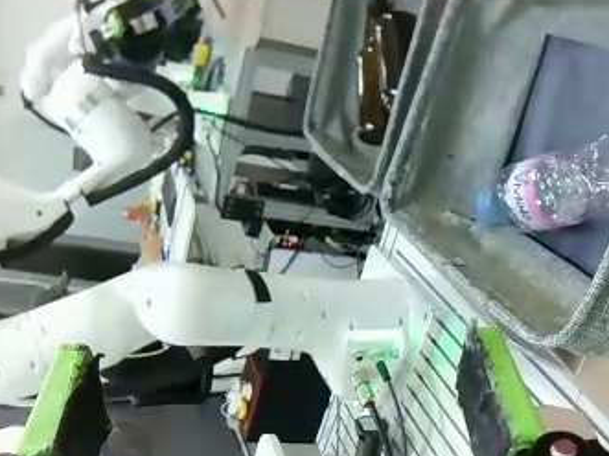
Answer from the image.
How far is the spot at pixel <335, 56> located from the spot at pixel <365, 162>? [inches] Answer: Around 6.6 inches.
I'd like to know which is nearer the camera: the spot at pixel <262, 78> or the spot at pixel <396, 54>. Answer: The spot at pixel <396, 54>.
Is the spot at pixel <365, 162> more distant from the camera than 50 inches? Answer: No.
